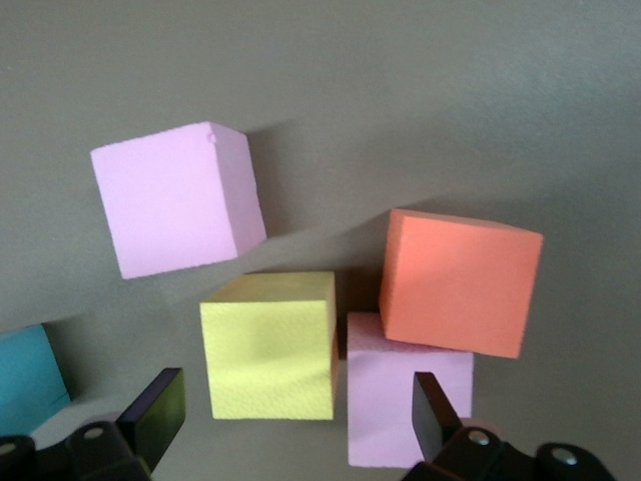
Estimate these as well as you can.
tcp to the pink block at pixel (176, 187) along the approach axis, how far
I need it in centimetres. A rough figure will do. Approximately 2 centimetres.
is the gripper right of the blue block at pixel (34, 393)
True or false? True.
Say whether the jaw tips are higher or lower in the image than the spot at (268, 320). Lower.
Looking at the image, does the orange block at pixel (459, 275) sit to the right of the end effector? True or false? True.
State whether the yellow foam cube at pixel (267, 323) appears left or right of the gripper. Left.
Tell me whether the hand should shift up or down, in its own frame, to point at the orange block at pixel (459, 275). Up.
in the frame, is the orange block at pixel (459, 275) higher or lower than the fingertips Higher.
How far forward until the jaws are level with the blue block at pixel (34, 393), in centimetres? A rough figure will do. Approximately 7 centimetres.
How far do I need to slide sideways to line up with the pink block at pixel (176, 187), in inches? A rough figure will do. Left 2 inches.
